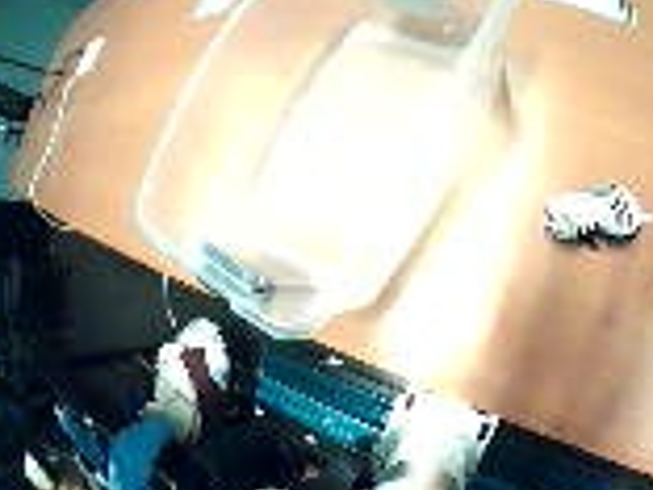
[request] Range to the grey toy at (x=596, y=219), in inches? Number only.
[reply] 10.8
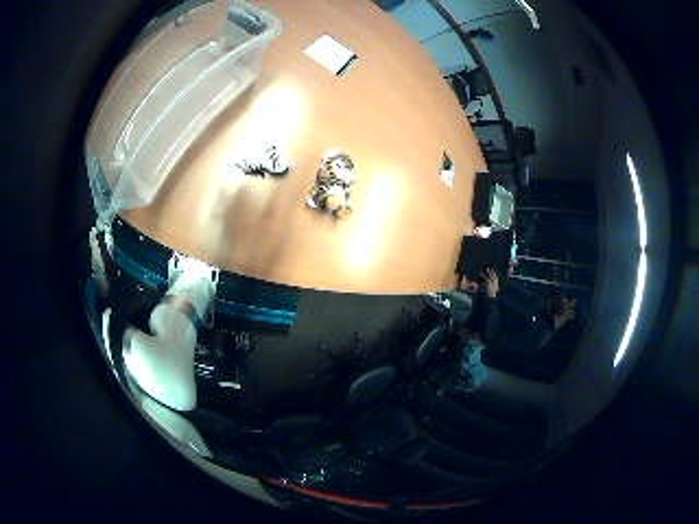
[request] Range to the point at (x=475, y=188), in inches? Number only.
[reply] 47.7
